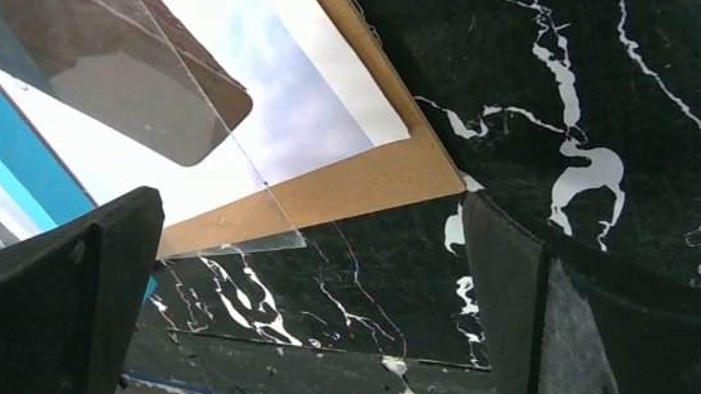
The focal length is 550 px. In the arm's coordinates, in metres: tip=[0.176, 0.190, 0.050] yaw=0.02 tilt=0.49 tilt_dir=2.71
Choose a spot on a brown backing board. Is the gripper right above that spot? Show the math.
Brown backing board: at (398, 174)
Going straight down, the gripper lands at: (357, 133)
Gap right in the image ≈ 0.015 m
Gap up in the image ≈ -0.013 m
Image right, in the arm's axes = (cos(yaw), sin(yaw)) = (cos(0.02), sin(0.02)) = (1.000, 0.020)
Image up, in the arm's axes = (-sin(yaw), cos(yaw)) = (-0.020, 1.000)
Move = gap right × image right + gap up × image up = 0.015 × (1.000, 0.020) + (-0.013) × (-0.020, 1.000) = (0.015, -0.013) m
Goal = tip + move = (0.176, 0.190) + (0.015, -0.013) = (0.191, 0.177) m
Distance to move = √(0.015² + (-0.013)²) = 0.01985 m
Lined up (within 0.02 m)? 0.01985 < 0.02, so yes
